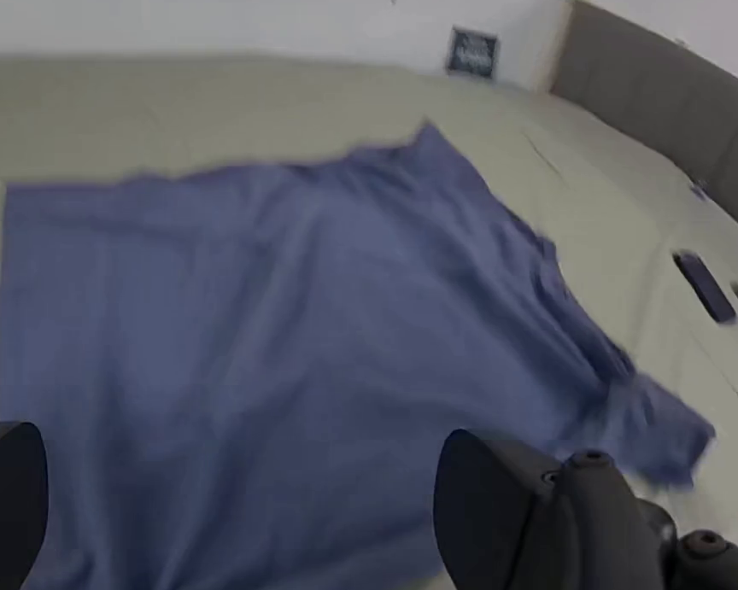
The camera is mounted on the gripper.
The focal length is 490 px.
what's the gap in depth from the surface at (270, 428) to the surface at (183, 46)

It's 609 millimetres farther away.

what's the gap in depth from the surface at (565, 265) to the surface at (571, 202)

It's 151 millimetres farther away.

what's the gap in depth from the surface at (38, 143) to the surface at (283, 17)

It's 507 millimetres farther away.

What's the z-distance of the surface at (74, 31) from the camera?

810 millimetres, roughly.

